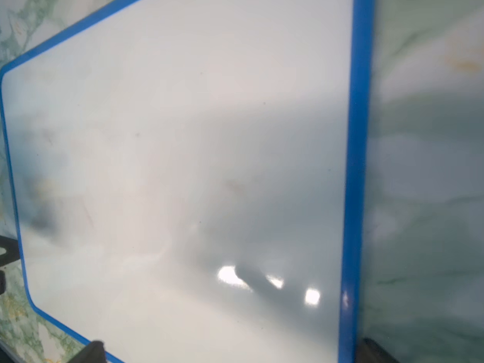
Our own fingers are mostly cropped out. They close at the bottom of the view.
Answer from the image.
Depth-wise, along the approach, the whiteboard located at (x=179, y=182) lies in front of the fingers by 5.8 cm.
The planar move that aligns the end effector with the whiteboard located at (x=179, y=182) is 2.2 cm to the left and 4.1 cm up.
